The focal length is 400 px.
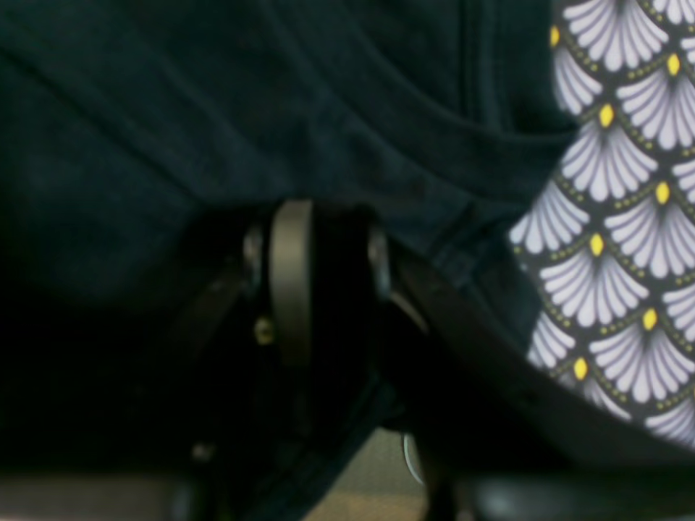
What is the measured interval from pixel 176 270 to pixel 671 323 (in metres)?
0.153

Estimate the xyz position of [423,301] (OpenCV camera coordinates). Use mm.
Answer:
(15, 8, 78)

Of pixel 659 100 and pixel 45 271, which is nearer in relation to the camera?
pixel 45 271

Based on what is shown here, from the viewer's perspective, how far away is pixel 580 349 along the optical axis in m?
0.130

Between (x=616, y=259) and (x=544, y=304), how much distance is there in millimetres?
27

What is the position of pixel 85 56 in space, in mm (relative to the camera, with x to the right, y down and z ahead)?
(-65, -51, 96)

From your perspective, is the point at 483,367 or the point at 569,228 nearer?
the point at 483,367

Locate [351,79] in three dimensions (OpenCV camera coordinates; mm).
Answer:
(1, -49, 109)

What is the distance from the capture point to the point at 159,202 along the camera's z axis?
0.103 meters

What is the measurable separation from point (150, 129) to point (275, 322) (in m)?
0.060

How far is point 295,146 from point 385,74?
0.032 meters

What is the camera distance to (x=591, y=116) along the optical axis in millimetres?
126

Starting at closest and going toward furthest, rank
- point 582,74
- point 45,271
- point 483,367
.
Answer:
point 483,367 < point 45,271 < point 582,74

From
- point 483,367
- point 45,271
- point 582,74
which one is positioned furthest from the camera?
point 582,74

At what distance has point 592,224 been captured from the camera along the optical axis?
0.128 meters

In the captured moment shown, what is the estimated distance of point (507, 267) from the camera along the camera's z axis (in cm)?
12.1

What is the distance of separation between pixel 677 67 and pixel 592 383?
0.102 m

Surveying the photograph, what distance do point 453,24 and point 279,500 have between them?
0.451 feet

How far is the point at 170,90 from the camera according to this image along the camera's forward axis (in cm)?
10.1

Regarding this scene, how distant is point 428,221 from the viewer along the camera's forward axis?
114mm

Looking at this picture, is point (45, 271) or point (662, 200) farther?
point (662, 200)

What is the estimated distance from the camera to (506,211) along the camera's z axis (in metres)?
0.119

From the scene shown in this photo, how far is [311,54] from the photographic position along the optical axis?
0.106 meters
